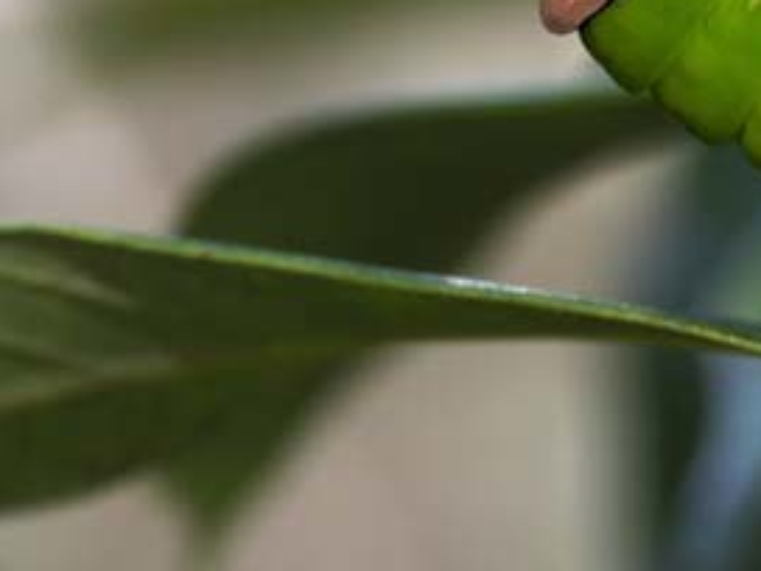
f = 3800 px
Camera distance of the green leaf at x=381, y=222?
Close to 8.5 inches.
